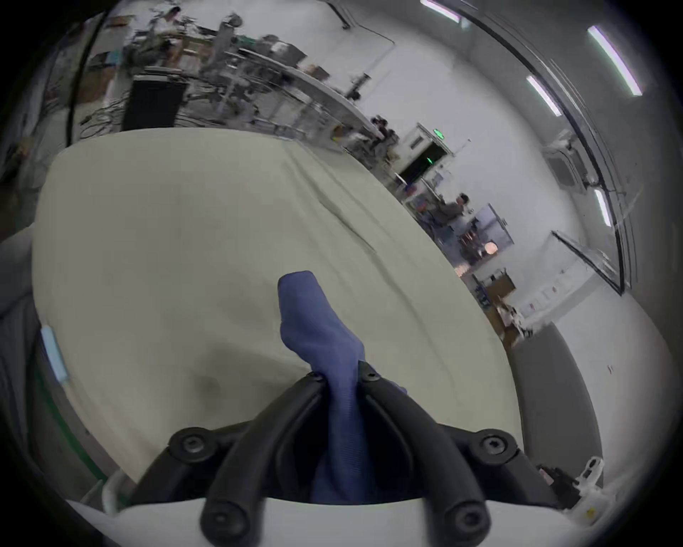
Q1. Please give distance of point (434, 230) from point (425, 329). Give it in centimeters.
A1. 445.4

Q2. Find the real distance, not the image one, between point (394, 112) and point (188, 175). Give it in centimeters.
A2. 738.1

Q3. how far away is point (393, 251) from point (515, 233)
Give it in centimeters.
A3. 768.5

